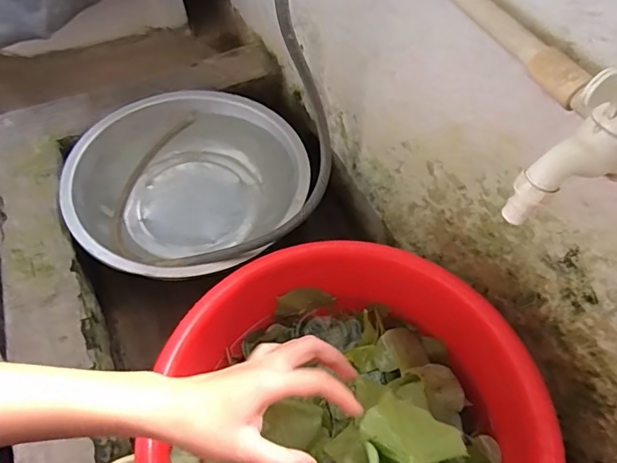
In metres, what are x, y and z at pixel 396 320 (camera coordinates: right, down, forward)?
(0.102, 0.103, 0.560)

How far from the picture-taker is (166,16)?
4.097ft

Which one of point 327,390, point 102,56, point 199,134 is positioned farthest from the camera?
point 102,56

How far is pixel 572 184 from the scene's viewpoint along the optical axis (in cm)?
40.4

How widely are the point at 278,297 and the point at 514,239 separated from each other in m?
0.261

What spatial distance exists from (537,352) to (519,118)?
10.28 inches

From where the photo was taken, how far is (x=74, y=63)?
1.265 m

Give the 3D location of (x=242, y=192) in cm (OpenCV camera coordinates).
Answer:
(-12.9, -7.6, 95.2)

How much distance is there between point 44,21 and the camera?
1000mm

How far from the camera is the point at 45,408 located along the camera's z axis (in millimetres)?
293

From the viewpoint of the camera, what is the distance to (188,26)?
4.271 feet

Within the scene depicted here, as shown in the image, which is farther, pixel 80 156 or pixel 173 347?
pixel 80 156

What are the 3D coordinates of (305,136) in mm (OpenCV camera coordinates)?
(-6, -211, 1073)

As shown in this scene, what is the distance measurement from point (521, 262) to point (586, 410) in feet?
0.536

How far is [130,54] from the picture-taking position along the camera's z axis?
129.3 centimetres

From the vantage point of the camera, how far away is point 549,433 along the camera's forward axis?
40.3 centimetres

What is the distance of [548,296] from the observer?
0.496 metres

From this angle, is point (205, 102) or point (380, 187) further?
point (205, 102)

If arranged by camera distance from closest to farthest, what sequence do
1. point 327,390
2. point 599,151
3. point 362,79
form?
point 599,151 < point 327,390 < point 362,79

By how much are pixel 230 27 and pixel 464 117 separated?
977 mm

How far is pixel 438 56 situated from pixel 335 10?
0.793 feet

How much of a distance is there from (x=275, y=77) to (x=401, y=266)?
704mm

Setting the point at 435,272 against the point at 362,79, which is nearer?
the point at 435,272
